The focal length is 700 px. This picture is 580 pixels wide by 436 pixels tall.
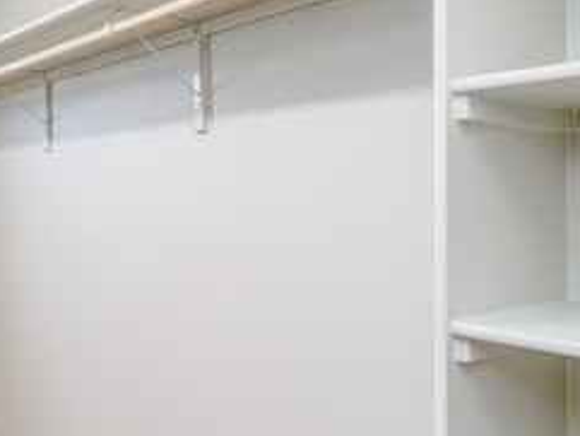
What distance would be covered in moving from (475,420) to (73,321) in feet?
5.91

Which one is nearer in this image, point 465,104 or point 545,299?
point 465,104

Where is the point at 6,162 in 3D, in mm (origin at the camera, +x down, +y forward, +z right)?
(-260, 3094, -1327)

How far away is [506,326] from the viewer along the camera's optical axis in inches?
49.0

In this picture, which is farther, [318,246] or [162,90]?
[162,90]

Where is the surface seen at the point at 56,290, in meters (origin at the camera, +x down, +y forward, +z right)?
(0.30, 2.79, -0.96)

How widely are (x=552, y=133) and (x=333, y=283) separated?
604 mm

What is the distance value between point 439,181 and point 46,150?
6.57ft

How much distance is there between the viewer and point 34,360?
2937 millimetres

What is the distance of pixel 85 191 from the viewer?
2.61 m

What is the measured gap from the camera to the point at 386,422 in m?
1.76

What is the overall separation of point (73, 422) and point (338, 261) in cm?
150

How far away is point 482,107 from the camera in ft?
4.20

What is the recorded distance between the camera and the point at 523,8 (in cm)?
138

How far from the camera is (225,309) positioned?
6.88ft

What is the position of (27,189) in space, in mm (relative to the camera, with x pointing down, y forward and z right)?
(-127, 2951, -1160)

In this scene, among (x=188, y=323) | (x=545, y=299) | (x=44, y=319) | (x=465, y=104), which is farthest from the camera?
(x=44, y=319)

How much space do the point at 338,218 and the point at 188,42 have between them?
76cm

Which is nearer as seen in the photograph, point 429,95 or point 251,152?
point 429,95

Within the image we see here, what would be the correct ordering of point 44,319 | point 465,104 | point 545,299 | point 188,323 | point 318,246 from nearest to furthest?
point 465,104 → point 545,299 → point 318,246 → point 188,323 → point 44,319

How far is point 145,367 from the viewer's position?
237 centimetres

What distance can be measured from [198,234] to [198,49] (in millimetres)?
562

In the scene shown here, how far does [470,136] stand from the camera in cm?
130
